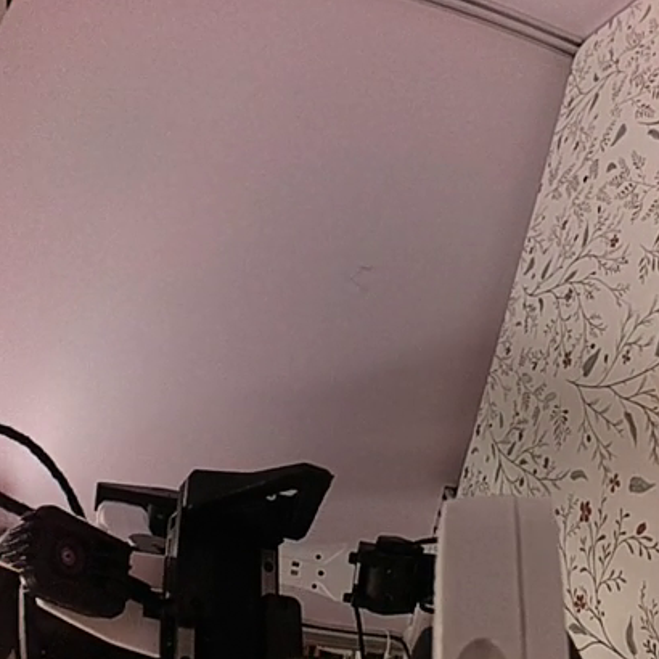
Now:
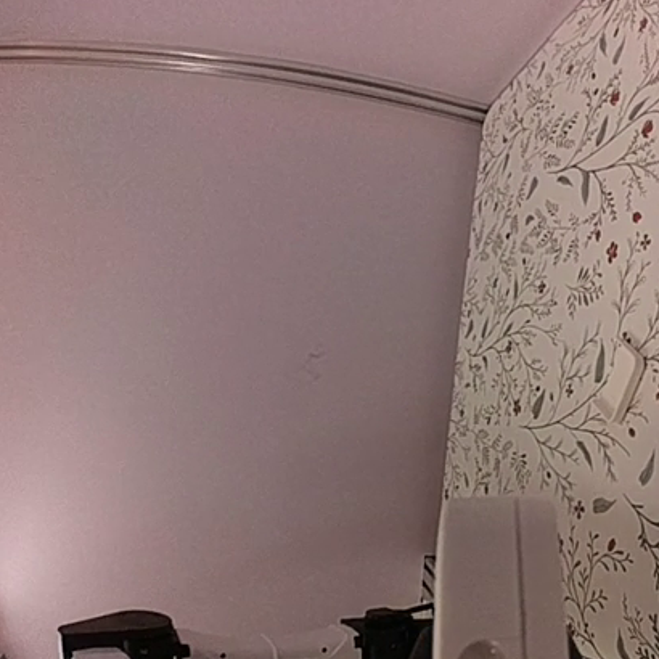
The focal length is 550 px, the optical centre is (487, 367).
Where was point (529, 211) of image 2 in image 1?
[612, 158]
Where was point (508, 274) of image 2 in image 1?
[580, 218]
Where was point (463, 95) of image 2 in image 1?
[557, 24]
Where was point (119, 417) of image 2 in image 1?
[157, 307]
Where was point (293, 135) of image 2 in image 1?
[373, 41]
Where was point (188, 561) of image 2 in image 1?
[208, 460]
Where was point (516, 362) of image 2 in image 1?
[574, 313]
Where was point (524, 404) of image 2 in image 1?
[575, 358]
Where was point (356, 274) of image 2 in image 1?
[420, 191]
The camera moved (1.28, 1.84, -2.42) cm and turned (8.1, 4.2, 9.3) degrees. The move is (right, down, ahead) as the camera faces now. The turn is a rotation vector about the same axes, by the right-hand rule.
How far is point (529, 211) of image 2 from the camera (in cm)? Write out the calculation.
In image 1: (612, 158)
Lens distortion: too large to triangulate
Depth by eye: about 60.2 cm
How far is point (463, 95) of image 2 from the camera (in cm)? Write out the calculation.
In image 1: (557, 24)
Lens distortion: too large to triangulate
Depth by eye: about 82.3 cm
